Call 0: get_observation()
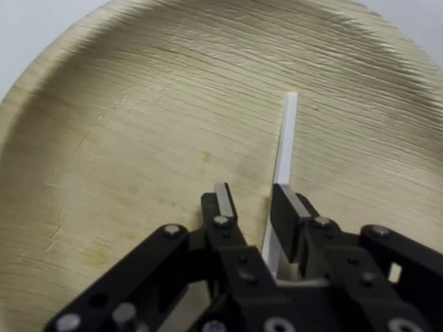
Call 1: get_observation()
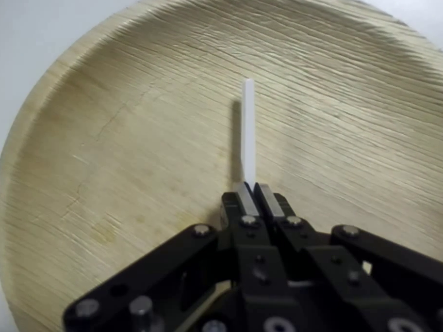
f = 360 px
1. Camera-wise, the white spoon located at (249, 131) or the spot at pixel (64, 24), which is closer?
The white spoon located at (249, 131).
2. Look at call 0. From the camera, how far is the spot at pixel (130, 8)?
5.8 inches.
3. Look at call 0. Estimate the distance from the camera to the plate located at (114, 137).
6.9 inches.
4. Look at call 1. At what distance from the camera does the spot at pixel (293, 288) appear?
3.8 inches.
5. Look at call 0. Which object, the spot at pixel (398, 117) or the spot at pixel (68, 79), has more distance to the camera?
The spot at pixel (398, 117).
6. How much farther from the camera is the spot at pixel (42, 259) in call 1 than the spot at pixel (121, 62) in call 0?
1.1 inches.
